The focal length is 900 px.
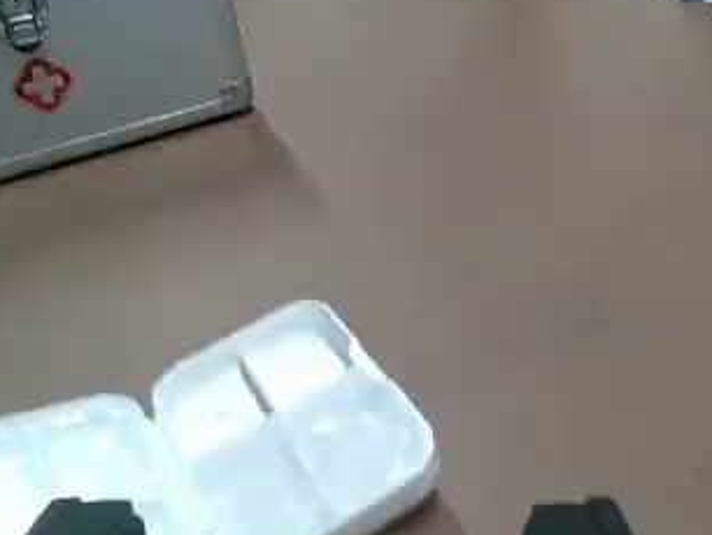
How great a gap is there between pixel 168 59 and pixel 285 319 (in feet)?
0.871

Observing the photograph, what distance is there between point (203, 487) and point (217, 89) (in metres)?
0.340

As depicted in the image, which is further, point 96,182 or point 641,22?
point 641,22

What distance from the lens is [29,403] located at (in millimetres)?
372

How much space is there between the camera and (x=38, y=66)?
1.730ft

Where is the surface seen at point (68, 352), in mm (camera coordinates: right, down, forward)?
(-125, 37, 398)

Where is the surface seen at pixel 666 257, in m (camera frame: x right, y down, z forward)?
(0.136, -0.005, 0.388)

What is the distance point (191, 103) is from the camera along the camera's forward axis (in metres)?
0.574

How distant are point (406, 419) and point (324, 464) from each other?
29 millimetres

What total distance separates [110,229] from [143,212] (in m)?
0.020

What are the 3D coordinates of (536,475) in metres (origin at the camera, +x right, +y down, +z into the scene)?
(0.059, 0.068, 0.296)

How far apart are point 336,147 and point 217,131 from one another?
9.1 centimetres

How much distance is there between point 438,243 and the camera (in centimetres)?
42.8

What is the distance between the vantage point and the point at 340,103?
588mm

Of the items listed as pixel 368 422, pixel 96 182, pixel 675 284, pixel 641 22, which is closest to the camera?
pixel 368 422

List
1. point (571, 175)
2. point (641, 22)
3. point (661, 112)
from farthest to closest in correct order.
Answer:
point (641, 22) → point (661, 112) → point (571, 175)

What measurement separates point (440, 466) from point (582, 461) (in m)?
0.047

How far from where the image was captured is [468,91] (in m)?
0.572

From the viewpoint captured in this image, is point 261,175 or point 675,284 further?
point 261,175

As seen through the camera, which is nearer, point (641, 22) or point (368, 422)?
point (368, 422)

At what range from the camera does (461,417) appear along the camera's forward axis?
12.80 inches

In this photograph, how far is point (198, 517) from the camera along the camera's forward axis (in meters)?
0.285

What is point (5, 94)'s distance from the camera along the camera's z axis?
52.8 cm
